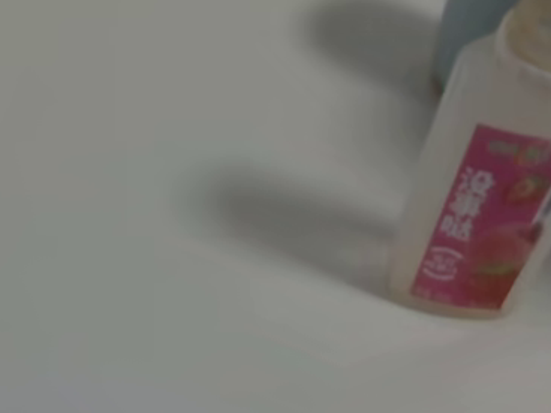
Does the width of the pink-red label exceed 2 centimetres?
a. Yes b. No
a
What's the distance to the pink-red label from the camera position?
a. 16.7 centimetres b. 34.8 centimetres
b
